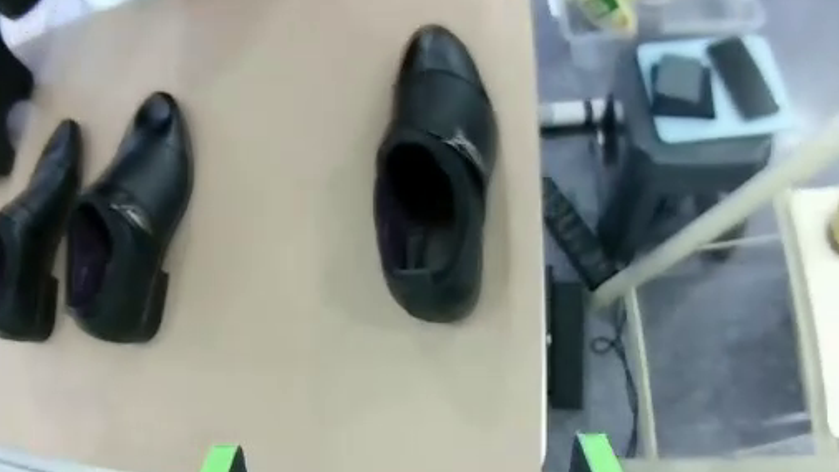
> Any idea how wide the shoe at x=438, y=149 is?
8.3 cm.
